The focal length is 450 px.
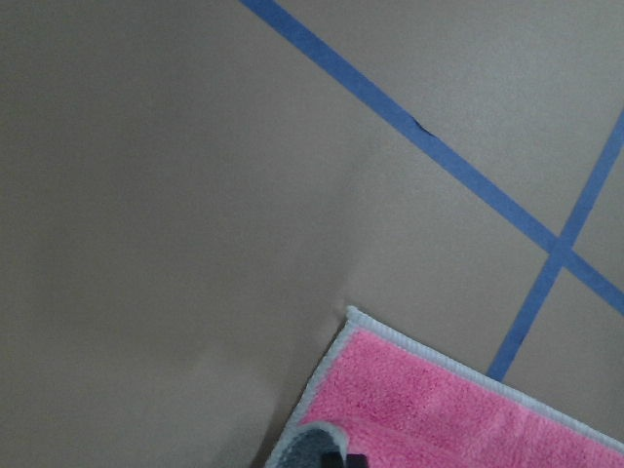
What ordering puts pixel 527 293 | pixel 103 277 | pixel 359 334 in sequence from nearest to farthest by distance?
pixel 103 277
pixel 359 334
pixel 527 293

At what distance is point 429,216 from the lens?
0.695 feet

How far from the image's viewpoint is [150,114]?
180 millimetres

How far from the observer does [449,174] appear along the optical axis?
0.215 meters

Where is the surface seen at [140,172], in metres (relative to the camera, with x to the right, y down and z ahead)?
(-0.068, -0.025, 0.179)

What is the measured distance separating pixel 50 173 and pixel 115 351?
0.072 metres

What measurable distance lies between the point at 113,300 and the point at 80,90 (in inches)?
3.23

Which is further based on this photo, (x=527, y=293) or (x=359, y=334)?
(x=527, y=293)

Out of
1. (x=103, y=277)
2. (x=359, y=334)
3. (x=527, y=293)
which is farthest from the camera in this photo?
(x=527, y=293)

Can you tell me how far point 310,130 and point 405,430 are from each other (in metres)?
0.142

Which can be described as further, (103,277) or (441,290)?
(441,290)

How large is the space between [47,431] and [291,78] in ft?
0.557

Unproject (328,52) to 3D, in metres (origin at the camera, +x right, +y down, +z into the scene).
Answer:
(0.007, -0.081, 0.200)

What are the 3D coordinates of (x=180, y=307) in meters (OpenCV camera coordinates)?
(-0.053, 0.029, 0.182)

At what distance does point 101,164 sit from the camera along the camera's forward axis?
0.175 meters

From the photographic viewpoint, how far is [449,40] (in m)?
0.216

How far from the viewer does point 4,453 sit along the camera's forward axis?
16.5 centimetres

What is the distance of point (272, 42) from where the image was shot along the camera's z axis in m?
0.193

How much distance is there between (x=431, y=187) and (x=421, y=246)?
2.8 centimetres

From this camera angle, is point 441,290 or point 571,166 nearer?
point 441,290

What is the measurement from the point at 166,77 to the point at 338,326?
4.98 inches

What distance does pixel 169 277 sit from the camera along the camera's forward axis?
0.181m

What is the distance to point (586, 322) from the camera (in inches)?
9.27
